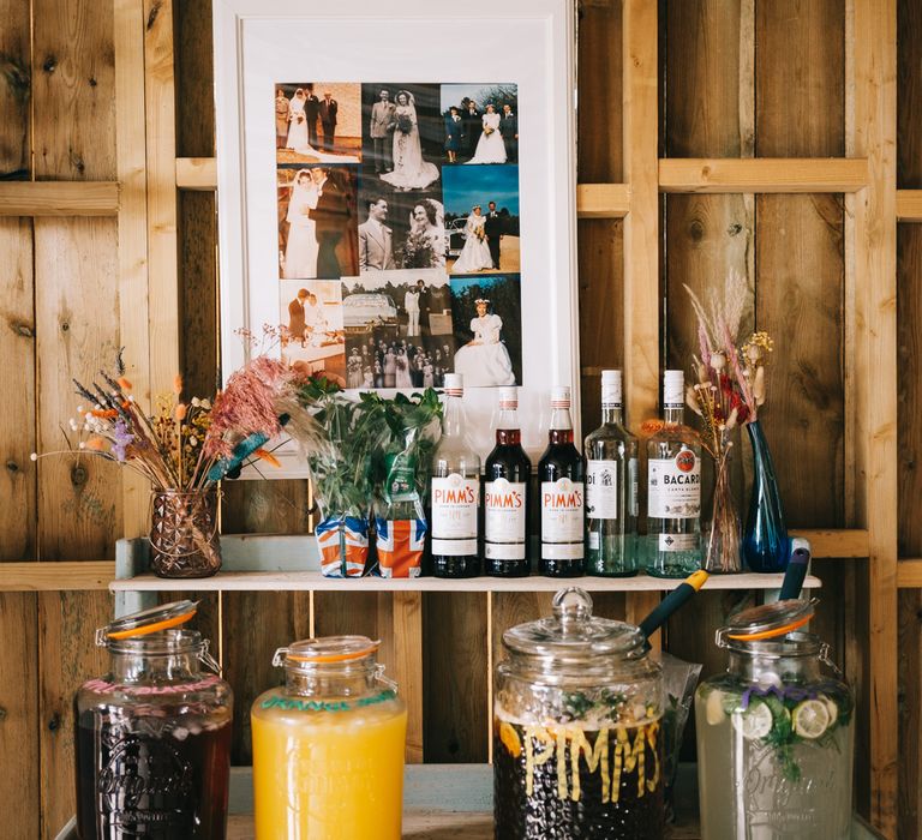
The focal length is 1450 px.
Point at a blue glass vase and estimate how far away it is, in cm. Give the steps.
Position in the image: (765, 513)
Opposite edges: (756, 420), (768, 571)
Size in pixels = √((768 - 756)² + (571 - 420)²) = 151 px
Physical size ≈ 23.6 cm
Depth = focal length × physical size / size in pixels = 1450 × 23.6 / 151 = 226.6 cm
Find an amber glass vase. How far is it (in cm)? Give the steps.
Position in the image: (185, 533)
Opposite edges: (185, 491), (185, 576)
Size in pixels = 576 - 491 = 85 px
Physical size ≈ 13.0 cm
Depth = focal length × physical size / size in pixels = 1450 × 13.0 / 85 = 221.8 cm
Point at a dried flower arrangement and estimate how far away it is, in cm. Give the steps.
Position in the image: (724, 403)
Opposite edges: (722, 571), (731, 269)
Size in pixels = √((731 - 722)² + (571 - 269)²) = 302 px
Physical size ≈ 48.2 cm
Depth = focal length × physical size / size in pixels = 1450 × 48.2 / 302 = 231.4 cm
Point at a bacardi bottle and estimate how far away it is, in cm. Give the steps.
Position in the image: (672, 489)
Opposite edges: (672, 575), (675, 371)
Size in pixels = √((675 - 672)² + (575 - 371)²) = 204 px
Physical size ≈ 31.7 cm
Depth = focal length × physical size / size in pixels = 1450 × 31.7 / 204 = 225.3 cm
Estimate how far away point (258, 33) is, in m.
2.36
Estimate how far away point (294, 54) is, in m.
2.36
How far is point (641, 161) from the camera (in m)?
2.37
